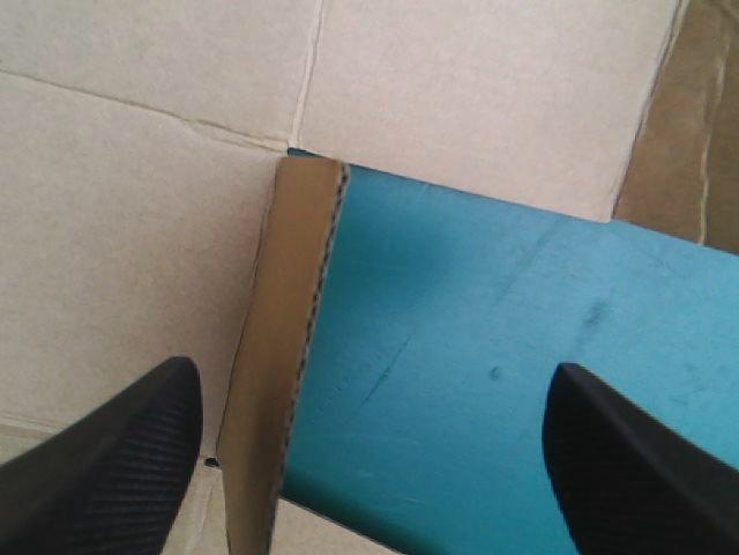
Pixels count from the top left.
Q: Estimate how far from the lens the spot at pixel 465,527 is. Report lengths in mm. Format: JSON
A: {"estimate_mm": 201}
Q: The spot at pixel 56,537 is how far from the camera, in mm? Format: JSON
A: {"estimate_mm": 68}
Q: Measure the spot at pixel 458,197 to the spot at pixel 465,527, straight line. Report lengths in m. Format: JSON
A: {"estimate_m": 0.116}
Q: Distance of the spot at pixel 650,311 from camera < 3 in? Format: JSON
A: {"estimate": false}
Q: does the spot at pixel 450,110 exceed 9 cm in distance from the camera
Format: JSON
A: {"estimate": true}
